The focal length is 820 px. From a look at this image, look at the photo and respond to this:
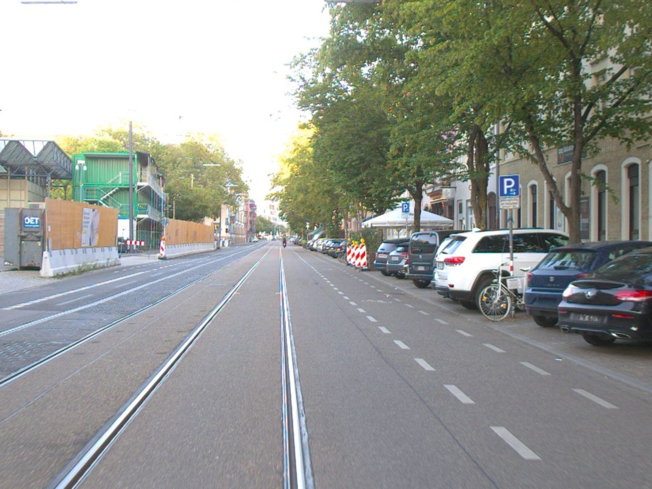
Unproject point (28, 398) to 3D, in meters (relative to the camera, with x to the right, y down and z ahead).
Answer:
(-2.83, 1.39, 7.72)

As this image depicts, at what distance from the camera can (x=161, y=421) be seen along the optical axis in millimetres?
6979

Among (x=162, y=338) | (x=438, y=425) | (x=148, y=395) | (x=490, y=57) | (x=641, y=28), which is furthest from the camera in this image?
(x=490, y=57)

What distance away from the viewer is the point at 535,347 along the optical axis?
494 inches

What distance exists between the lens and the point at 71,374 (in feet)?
29.6

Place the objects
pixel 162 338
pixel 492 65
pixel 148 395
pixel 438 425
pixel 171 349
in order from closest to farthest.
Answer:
pixel 438 425 < pixel 148 395 < pixel 171 349 < pixel 162 338 < pixel 492 65

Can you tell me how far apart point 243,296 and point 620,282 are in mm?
12195

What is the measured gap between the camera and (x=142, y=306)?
1832 centimetres

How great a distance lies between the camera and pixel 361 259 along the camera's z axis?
132ft

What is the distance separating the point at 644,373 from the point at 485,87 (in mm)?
8653

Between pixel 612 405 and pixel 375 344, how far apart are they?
14.7 ft

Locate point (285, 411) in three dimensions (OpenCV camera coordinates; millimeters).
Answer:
(-358, 1408, 7276)

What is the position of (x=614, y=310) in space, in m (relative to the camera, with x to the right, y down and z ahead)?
(3.85, 0.84, 11.13)

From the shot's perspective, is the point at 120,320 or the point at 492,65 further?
the point at 492,65

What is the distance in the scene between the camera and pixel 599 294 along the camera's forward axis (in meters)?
11.4

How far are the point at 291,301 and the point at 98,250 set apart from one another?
2332cm

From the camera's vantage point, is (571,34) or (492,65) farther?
(492,65)

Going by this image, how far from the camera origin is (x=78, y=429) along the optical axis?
668cm

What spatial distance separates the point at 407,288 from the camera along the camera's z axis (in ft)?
86.8

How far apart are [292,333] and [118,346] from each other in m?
2.87

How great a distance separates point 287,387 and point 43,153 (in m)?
63.7

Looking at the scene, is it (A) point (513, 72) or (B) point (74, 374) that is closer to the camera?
(B) point (74, 374)

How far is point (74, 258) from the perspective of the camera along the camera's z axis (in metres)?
36.0
